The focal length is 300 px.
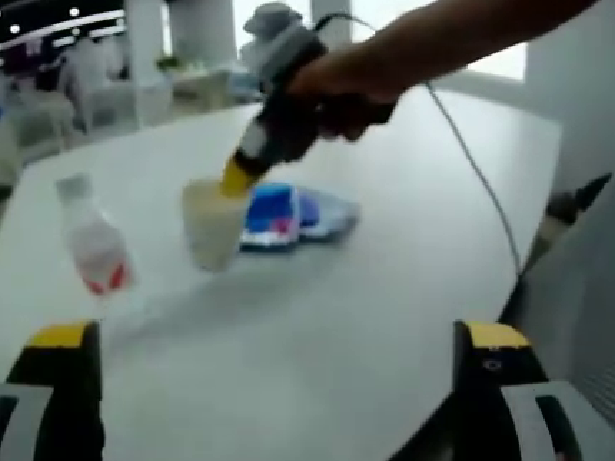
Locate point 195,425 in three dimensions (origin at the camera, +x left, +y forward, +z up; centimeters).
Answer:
(8.6, 20.1, -16.5)

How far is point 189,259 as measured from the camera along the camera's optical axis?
383 mm

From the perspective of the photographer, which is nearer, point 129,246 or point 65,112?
point 129,246

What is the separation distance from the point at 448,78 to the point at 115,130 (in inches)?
108.13

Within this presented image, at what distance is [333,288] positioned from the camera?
1.143ft

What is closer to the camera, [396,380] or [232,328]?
[396,380]

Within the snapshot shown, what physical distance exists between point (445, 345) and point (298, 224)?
24.5 cm

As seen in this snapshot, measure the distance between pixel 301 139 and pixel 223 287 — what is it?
192mm

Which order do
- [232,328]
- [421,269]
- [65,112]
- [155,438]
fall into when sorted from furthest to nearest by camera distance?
[65,112] > [421,269] > [232,328] > [155,438]

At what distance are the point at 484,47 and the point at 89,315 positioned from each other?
47.8 cm

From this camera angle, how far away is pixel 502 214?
1.553 feet

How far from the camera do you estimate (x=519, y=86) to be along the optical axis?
1730mm

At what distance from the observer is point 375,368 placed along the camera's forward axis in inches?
10.16

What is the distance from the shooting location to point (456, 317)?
0.989ft

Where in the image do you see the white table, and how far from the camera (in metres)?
(374, 278), 0.362 metres

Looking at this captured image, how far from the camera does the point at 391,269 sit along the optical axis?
1.223ft

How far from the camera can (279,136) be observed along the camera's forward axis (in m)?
0.259

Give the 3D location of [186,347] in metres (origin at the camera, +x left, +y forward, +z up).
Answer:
(0.115, 0.269, -0.118)
